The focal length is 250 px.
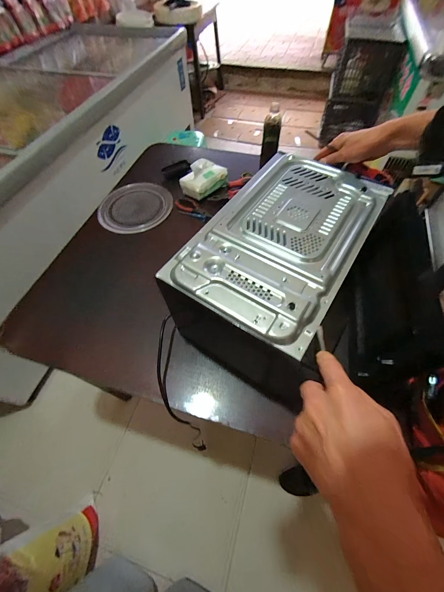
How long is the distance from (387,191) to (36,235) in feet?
4.653

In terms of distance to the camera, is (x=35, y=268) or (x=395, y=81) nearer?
(x=35, y=268)

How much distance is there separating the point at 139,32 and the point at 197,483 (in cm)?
286.6

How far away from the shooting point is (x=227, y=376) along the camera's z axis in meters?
0.558

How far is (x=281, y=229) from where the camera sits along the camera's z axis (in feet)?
1.438

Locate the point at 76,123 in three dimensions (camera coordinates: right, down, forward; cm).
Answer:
(-71.1, -84.5, 122.7)

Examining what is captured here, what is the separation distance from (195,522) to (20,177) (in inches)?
66.13

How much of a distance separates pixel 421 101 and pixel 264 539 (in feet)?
7.577

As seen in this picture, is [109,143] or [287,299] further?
[109,143]

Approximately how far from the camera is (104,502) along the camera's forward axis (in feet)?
3.532

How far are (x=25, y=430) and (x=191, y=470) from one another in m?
0.947

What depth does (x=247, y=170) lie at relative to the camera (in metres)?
1.063

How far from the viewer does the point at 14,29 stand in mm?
1644

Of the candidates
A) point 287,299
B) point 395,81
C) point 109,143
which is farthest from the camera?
point 395,81

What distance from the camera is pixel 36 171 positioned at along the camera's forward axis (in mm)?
1147

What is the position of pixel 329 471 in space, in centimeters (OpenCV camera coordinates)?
(8.2, 13.3, 19.1)

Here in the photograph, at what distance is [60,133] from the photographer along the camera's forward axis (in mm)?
1163

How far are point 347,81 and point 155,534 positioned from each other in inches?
116.61

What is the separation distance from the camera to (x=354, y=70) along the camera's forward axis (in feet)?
6.028

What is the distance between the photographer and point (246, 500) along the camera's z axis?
3.804 ft

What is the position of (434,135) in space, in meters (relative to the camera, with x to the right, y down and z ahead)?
(0.340, -0.256, 0.401)

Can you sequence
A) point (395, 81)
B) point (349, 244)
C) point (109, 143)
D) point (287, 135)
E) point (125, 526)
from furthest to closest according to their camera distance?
point (287, 135)
point (395, 81)
point (109, 143)
point (125, 526)
point (349, 244)
